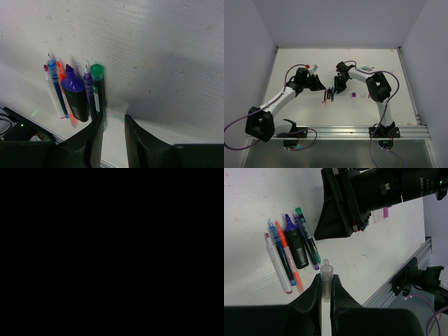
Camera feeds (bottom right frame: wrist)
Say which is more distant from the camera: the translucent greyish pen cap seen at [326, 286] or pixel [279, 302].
pixel [279, 302]
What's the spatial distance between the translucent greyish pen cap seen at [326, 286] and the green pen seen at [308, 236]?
16.8cm
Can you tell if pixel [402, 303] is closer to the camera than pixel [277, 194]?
no
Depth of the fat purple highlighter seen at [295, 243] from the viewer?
23.5cm
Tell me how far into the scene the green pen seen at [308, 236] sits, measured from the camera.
25.5cm
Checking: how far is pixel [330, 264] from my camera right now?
30.7cm
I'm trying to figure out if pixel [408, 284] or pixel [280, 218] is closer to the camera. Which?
pixel [280, 218]
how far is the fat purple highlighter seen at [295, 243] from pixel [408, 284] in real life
46.5cm
